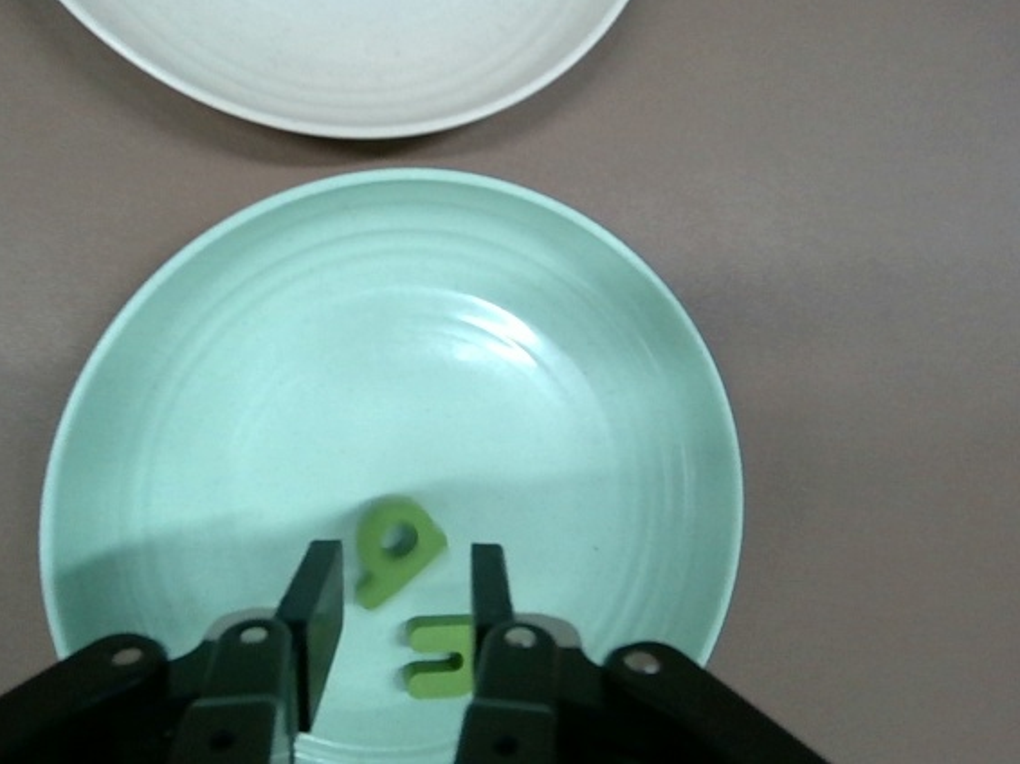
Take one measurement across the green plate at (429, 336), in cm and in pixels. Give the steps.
Actual size ≈ 19.5 cm
Opposite edges: (51, 465), (739, 465)
Size in pixels = 739 - 51 = 688 px
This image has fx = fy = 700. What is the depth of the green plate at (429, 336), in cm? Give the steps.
Distance = focal length * actual size / size in pixels = 700 * 19.5 / 688 = 19.8 cm
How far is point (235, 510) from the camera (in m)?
0.205
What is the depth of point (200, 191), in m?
0.208
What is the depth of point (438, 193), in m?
0.201
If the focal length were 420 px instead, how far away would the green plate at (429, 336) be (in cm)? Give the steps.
Distance = focal length * actual size / size in pixels = 420 * 19.5 / 688 = 11.9 cm
